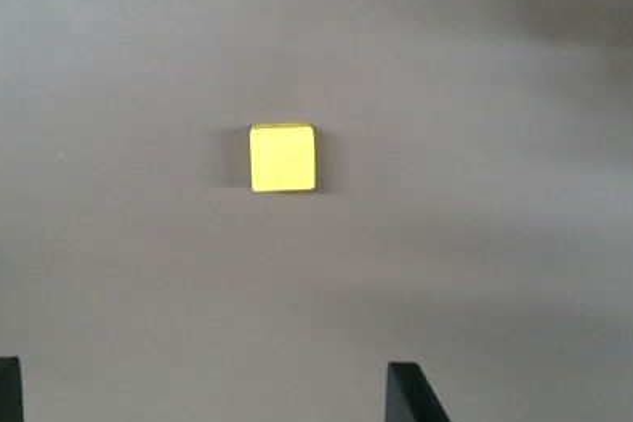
Relative to where the jaws point in the wrist view, the yellow block near (x=281, y=148) is 1.0 inches up.
The gripper's remaining advance to be level with the yellow block near (x=281, y=148) is 13.0 inches.
Relative to the jaws, the side-to-side position of the yellow block near (x=281, y=148) is 1.5 inches right.
